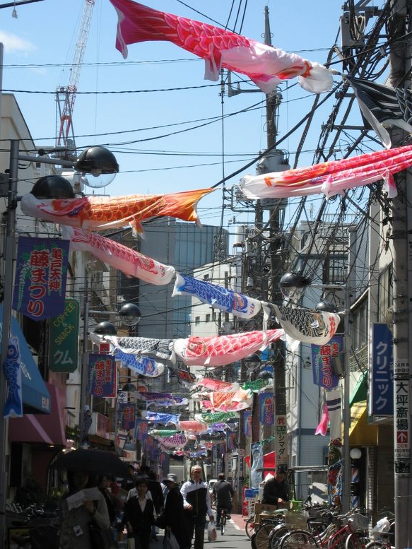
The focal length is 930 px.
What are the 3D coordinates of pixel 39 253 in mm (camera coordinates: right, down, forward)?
(-3127, -398, 17494)

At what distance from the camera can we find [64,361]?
26960 millimetres

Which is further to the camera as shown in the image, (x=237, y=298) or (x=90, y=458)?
(x=237, y=298)

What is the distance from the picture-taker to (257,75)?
11927mm

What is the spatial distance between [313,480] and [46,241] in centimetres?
2393

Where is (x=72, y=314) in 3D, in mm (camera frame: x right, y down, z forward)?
(-3849, 1140, 26892)

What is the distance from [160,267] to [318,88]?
24.3 ft

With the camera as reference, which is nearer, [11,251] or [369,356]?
[11,251]

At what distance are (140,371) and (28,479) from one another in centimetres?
932

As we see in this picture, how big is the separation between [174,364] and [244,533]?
7.45 meters

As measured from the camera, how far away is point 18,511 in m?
17.3

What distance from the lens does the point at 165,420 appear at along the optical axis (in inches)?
2433

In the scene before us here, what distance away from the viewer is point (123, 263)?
687 inches

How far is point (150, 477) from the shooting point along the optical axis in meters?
26.4

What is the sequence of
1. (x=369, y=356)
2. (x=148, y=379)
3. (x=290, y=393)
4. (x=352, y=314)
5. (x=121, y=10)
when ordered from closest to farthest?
(x=121, y=10) < (x=369, y=356) < (x=352, y=314) < (x=290, y=393) < (x=148, y=379)

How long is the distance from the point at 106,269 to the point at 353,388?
1299 centimetres

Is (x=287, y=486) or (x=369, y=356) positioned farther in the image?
(x=287, y=486)

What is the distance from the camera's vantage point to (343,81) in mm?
12306

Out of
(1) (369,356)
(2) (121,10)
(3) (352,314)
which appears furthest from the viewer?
(3) (352,314)

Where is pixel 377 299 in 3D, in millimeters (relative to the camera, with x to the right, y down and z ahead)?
(5375, 774, 29172)

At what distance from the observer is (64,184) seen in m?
14.9

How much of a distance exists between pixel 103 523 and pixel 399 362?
529 centimetres

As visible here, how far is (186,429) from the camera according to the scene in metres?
63.9
